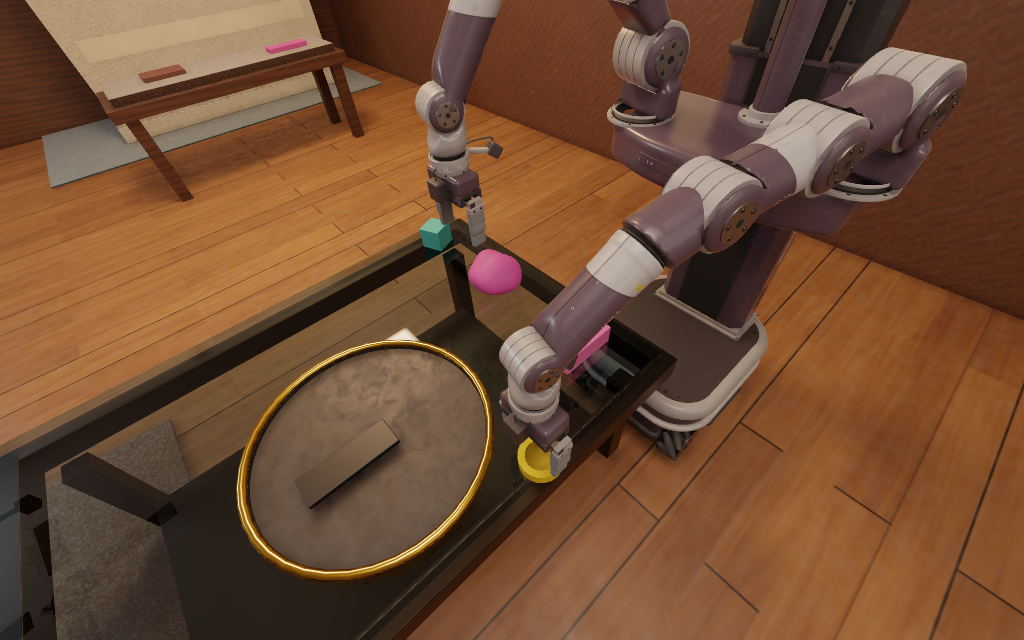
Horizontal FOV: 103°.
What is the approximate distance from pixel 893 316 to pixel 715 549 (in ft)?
3.729

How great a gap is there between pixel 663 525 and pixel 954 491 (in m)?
0.762

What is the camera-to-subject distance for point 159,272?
189.5cm

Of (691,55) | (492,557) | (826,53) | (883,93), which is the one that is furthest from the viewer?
(691,55)

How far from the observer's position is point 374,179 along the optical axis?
2380 millimetres

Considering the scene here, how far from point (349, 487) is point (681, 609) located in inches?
31.12

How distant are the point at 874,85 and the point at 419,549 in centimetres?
85.2

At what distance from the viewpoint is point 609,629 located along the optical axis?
90.5 centimetres

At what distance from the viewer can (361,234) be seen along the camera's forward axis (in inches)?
78.99

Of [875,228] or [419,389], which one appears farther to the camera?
[875,228]

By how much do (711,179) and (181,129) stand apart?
13.041ft

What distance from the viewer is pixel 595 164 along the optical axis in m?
2.343

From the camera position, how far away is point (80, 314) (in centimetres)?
172.8

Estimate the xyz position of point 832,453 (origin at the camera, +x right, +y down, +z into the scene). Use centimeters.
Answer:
(89.7, 37.3, 114.0)

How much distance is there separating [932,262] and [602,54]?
1675 mm

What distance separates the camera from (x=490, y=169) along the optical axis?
2378 mm

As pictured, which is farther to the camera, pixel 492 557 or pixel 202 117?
pixel 202 117

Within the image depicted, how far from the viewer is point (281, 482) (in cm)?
70.5

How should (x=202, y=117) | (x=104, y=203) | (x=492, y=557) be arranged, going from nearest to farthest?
(x=492, y=557), (x=104, y=203), (x=202, y=117)

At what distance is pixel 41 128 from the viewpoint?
3116 mm

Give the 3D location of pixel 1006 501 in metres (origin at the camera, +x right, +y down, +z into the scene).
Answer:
(1.252, 0.459, 1.031)

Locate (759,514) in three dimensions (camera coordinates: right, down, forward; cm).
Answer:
(63.5, 49.9, 104.5)

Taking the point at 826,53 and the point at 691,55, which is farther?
the point at 691,55
